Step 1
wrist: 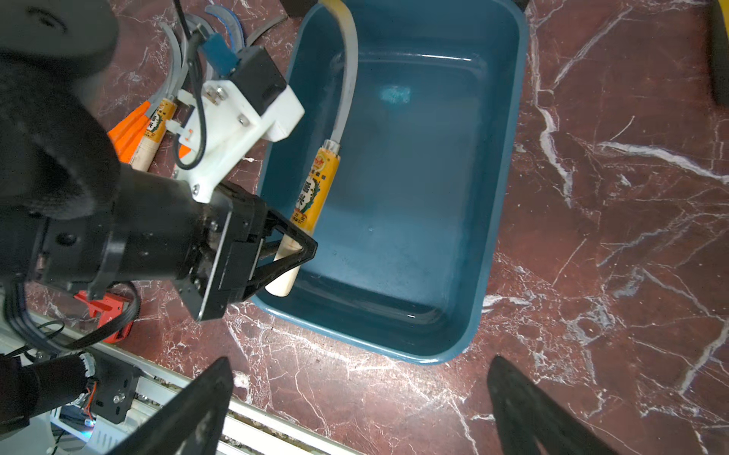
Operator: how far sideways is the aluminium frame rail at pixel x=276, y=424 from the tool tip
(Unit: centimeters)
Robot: left by 10.5
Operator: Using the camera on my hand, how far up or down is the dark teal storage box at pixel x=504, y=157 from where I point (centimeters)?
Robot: up by 3.4
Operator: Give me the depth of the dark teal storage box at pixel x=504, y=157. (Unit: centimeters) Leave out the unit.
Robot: 23.7
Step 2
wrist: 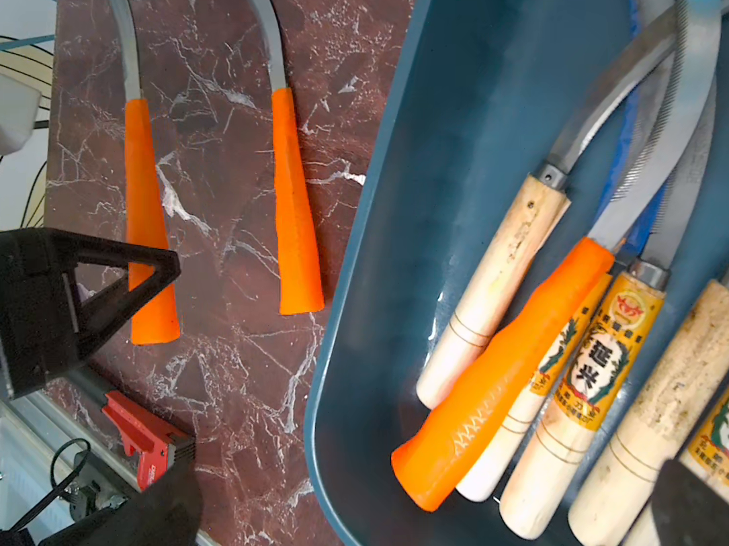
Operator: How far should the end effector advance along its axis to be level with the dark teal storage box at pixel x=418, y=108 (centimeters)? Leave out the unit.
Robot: 14.1
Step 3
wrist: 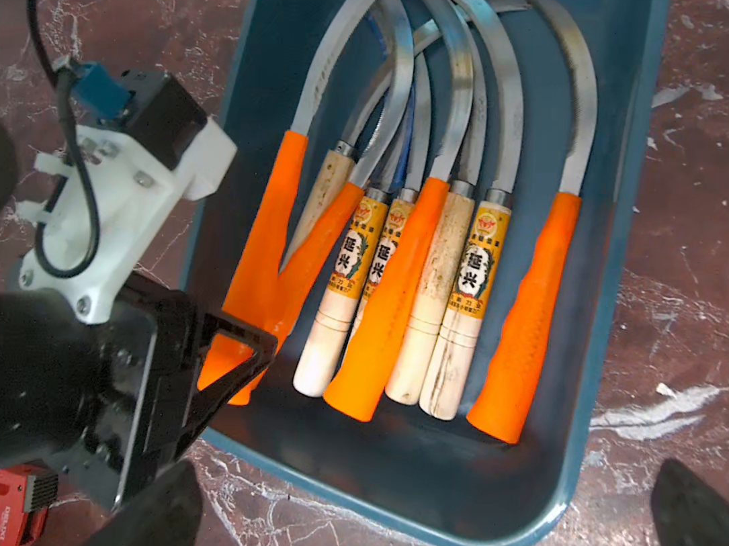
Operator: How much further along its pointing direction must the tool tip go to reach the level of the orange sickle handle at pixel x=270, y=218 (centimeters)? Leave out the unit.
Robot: 19.3
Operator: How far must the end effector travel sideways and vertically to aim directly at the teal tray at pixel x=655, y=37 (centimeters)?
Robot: right by 11.2 and up by 6.6
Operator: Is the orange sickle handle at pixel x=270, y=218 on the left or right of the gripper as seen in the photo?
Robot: left
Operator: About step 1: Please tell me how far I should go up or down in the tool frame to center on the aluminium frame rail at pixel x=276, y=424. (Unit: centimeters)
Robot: down by 27.0
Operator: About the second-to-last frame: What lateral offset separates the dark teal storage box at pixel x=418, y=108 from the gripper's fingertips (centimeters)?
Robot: left by 0.4
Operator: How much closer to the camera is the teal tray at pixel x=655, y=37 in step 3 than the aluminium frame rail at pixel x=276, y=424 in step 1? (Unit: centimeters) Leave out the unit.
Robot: 10.2
